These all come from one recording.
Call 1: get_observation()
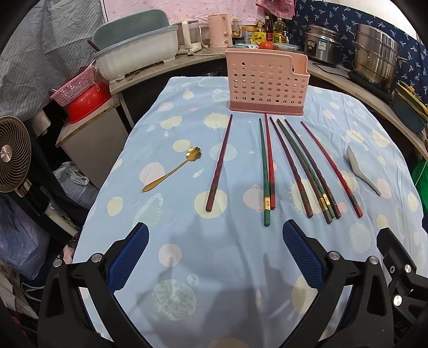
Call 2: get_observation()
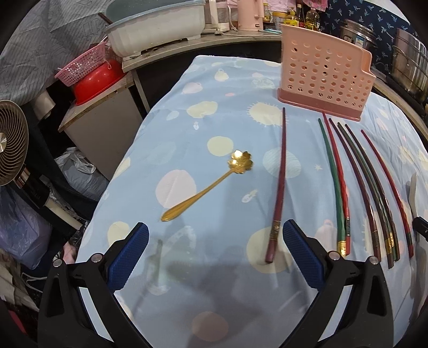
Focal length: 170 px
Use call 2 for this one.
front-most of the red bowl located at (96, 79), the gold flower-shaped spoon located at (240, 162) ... the gold flower-shaped spoon
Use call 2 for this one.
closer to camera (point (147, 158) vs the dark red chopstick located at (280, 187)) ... the dark red chopstick located at (280, 187)
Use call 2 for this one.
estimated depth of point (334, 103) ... 219 mm
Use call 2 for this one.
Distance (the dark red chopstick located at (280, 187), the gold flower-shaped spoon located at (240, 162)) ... 53 mm
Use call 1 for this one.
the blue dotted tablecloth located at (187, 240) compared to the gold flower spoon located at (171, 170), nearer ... the blue dotted tablecloth
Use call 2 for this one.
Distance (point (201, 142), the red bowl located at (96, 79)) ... 631 mm
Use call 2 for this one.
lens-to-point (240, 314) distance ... 97 mm
